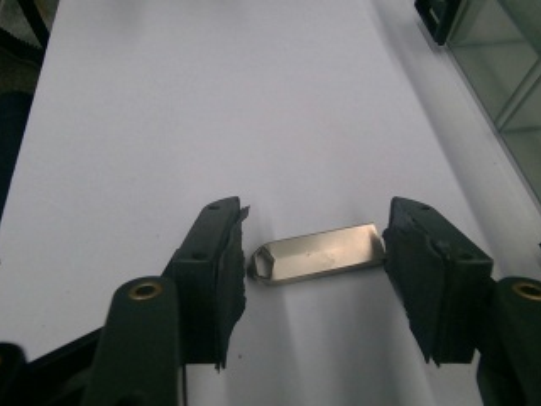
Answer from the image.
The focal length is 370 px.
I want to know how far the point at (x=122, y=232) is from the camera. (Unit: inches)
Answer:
approx. 4.5 inches
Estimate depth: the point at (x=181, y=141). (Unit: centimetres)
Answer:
approx. 13.3 centimetres
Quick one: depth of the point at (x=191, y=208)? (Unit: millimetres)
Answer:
approx. 119 millimetres
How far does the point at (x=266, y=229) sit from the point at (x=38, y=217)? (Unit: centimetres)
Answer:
approx. 7.3 centimetres
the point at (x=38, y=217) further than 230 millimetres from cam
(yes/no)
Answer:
no
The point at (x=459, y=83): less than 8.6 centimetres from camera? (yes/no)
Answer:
no
